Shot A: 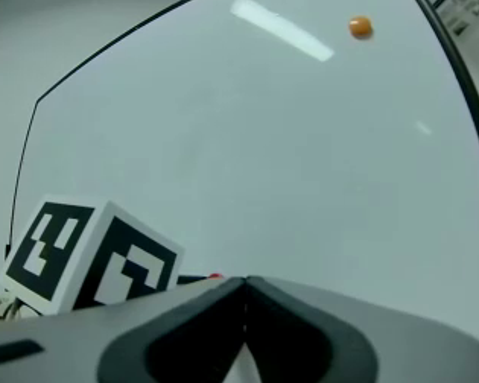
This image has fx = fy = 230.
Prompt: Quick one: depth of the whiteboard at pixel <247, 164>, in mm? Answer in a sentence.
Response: The whiteboard at pixel <247, 164> sits 275 millimeters from the camera.

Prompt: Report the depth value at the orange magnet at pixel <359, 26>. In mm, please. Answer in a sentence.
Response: From the lens, the orange magnet at pixel <359, 26> is about 224 millimeters away.

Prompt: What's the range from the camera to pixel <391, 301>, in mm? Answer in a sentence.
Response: The camera is separated from pixel <391, 301> by 188 millimeters.

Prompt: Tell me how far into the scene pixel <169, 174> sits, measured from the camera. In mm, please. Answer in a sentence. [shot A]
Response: Pixel <169, 174> has a depth from the camera of 325 millimeters.

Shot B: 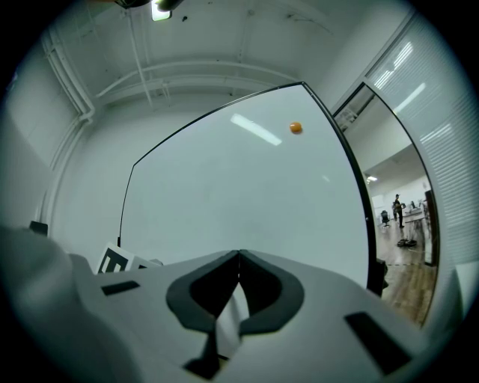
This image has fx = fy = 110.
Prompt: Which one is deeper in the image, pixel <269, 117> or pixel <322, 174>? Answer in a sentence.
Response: Comparing pixel <322, 174> with pixel <269, 117>, the object at greater depth is pixel <269, 117>.

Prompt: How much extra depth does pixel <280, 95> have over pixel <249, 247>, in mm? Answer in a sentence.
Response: Measured from the camera, pixel <280, 95> sits behind pixel <249, 247> by 86 millimeters.

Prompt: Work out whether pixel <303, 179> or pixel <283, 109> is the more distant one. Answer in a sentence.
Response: For pixel <303, 179> versus pixel <283, 109>, the deeper object is pixel <283, 109>.

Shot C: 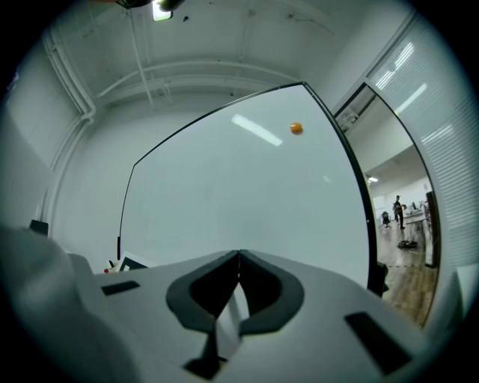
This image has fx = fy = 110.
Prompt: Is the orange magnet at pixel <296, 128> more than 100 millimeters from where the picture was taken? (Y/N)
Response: Y

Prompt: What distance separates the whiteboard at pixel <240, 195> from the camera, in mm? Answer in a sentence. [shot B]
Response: The distance from the camera to the whiteboard at pixel <240, 195> comes out to 258 millimeters.

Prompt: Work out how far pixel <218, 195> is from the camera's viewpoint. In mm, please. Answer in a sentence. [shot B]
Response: The z-distance from the camera to pixel <218, 195> is 282 millimeters.

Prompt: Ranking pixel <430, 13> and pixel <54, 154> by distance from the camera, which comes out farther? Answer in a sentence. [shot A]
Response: Of pixel <430, 13> and pixel <54, 154>, the one sitting further away is pixel <54, 154>.

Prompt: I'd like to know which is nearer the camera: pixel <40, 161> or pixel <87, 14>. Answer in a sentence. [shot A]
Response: Of pixel <40, 161> and pixel <87, 14>, the one in front from the camera's view is pixel <40, 161>.

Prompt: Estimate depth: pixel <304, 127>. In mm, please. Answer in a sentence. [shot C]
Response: As far as I can tell, pixel <304, 127> is 240 millimeters from the camera.

